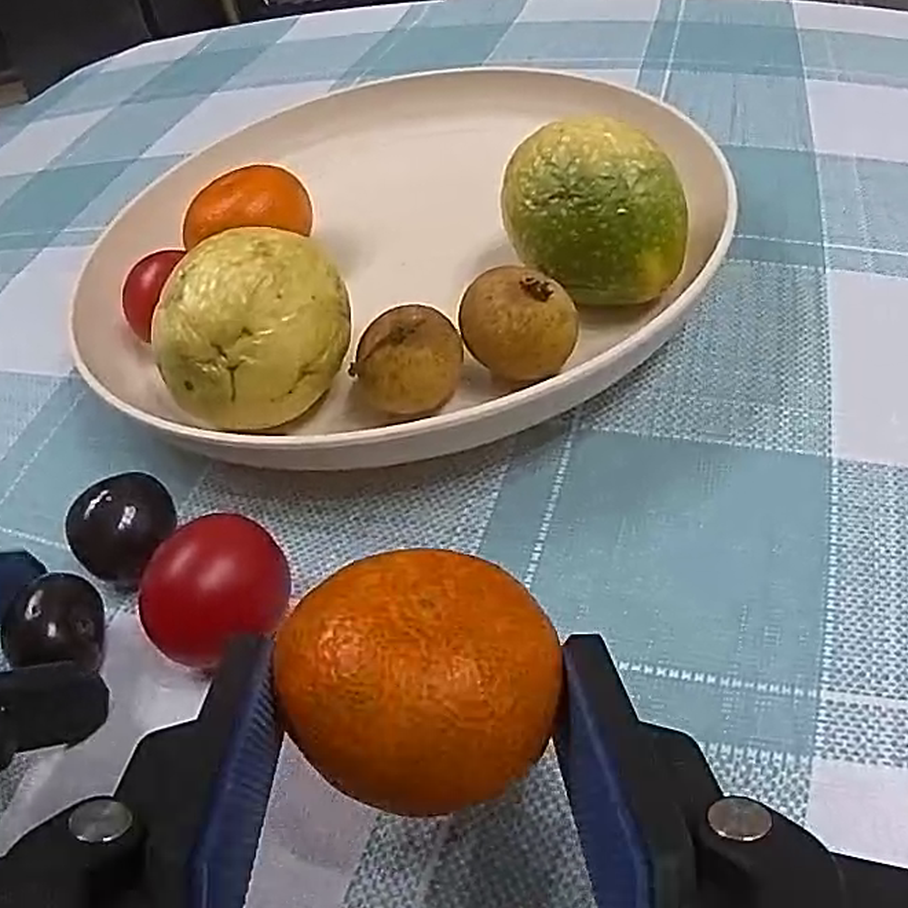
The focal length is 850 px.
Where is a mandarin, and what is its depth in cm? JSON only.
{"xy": [417, 667], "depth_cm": 10.3}
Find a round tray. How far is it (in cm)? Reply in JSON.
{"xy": [402, 164], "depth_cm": 31.6}
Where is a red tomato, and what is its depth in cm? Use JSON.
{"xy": [219, 581], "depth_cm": 16.1}
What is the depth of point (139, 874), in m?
0.071
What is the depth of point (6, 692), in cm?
13.0
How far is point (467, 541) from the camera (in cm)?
19.3
